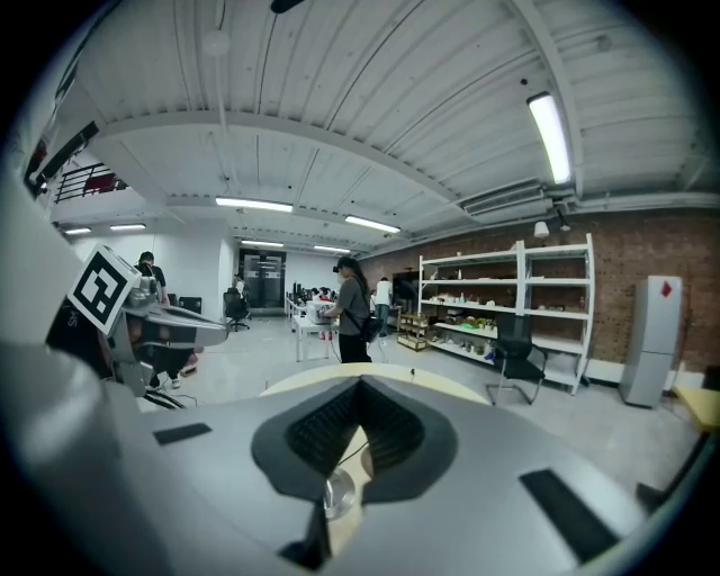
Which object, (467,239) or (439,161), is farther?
(467,239)

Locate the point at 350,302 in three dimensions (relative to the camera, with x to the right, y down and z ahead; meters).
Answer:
(-0.099, 0.098, 1.492)

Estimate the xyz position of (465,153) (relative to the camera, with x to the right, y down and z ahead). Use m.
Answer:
(1.222, -1.624, 1.492)

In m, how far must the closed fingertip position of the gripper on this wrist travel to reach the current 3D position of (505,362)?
2.04

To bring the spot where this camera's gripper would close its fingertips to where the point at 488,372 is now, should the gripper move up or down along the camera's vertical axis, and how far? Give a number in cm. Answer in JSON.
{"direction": "down", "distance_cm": 118.3}

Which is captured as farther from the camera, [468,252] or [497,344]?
[468,252]

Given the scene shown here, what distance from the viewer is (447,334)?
3.14 metres

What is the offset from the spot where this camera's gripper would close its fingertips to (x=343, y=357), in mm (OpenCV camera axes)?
(-165, 586, 1462)

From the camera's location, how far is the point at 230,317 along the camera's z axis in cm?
383.9

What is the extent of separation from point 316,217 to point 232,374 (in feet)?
10.29

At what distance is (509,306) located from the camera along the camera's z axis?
2265mm

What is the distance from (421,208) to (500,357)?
112.23 inches

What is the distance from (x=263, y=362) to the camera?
7.641 ft

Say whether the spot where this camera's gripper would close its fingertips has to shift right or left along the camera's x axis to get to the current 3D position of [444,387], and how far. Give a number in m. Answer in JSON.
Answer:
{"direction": "right", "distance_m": 0.422}

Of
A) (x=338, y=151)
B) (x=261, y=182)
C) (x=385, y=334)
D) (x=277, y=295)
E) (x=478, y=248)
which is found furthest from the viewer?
(x=277, y=295)

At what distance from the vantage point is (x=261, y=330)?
396.3 centimetres

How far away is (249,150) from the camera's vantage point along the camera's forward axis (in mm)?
1467

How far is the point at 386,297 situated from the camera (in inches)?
159.72

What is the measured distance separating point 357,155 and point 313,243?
144.03 inches

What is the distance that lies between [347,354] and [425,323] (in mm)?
2238

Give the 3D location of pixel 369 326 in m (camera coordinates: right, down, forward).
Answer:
(0.072, 0.326, 1.517)

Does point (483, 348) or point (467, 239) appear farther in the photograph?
point (467, 239)

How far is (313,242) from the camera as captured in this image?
4.95m

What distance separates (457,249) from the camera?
337.0 cm

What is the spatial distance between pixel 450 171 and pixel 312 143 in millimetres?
1794

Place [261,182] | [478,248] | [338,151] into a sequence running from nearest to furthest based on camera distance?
[338,151] → [261,182] → [478,248]

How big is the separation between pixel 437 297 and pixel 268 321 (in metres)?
4.86
